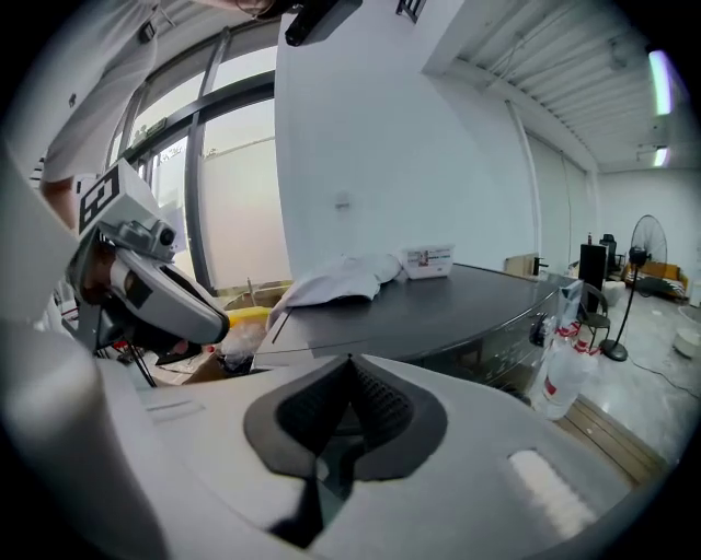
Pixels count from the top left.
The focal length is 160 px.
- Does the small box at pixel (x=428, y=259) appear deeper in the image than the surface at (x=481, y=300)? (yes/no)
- yes
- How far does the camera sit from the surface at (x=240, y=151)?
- 108.1 centimeters
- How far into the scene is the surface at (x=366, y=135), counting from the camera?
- 86.3 centimeters
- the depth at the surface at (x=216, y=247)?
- 121.0 centimeters
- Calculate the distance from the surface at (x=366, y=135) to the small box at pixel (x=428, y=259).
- 95.6 centimeters
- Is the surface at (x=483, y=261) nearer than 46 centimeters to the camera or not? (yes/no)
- no
